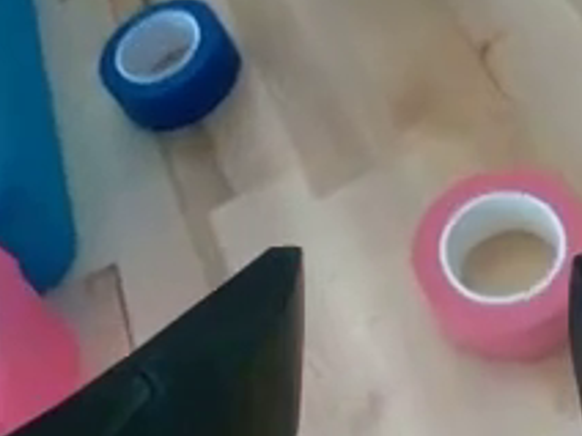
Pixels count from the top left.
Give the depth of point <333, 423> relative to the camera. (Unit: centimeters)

31.2 centimeters

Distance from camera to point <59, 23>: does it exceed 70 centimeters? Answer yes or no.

No

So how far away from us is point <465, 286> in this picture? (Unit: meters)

0.317 meters

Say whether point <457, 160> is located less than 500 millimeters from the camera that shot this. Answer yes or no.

Yes

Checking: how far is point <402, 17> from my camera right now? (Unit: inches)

15.5 inches

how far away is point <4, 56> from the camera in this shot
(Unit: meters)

0.401 meters

